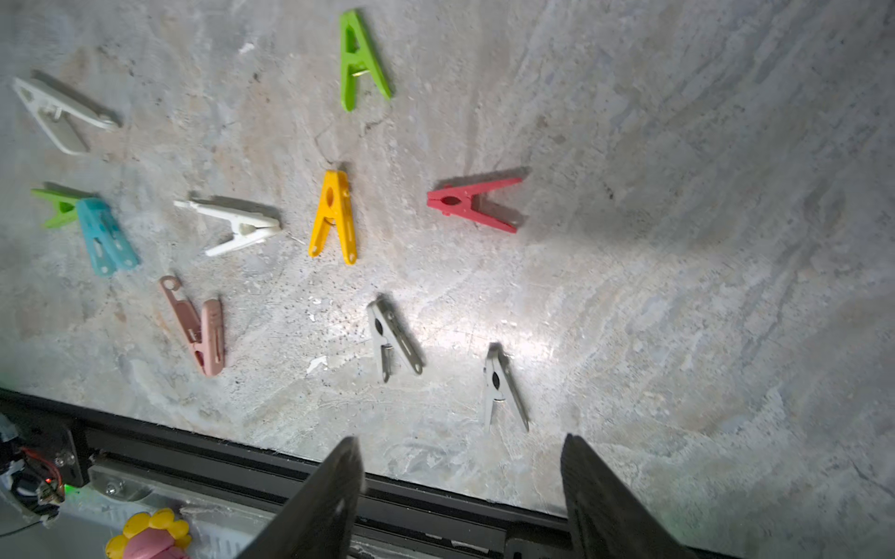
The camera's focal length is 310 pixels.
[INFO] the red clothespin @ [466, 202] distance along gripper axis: 0.12 meters.
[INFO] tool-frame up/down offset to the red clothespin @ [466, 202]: Up: 0.04 meters.
